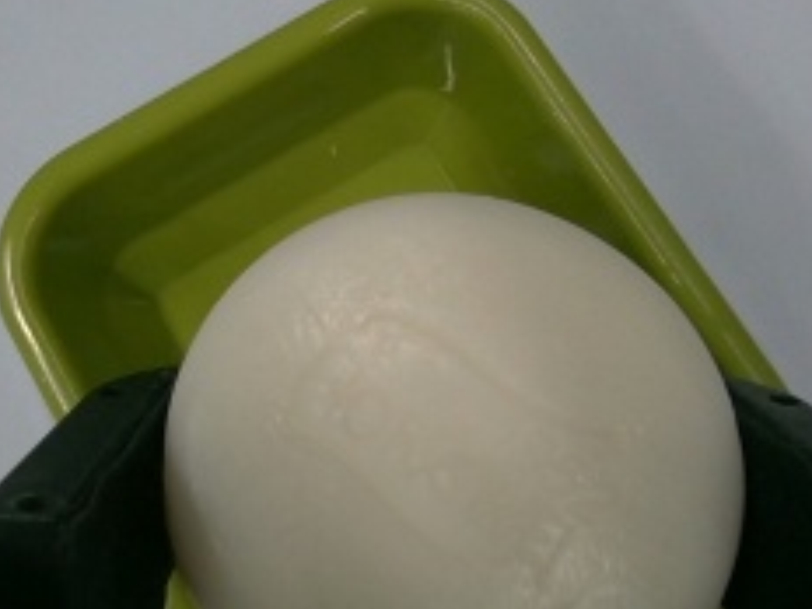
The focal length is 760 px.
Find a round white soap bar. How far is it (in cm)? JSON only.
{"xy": [456, 453], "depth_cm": 6.9}
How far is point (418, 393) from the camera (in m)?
0.07
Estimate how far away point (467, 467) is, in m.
0.07
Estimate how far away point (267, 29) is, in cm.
15.8
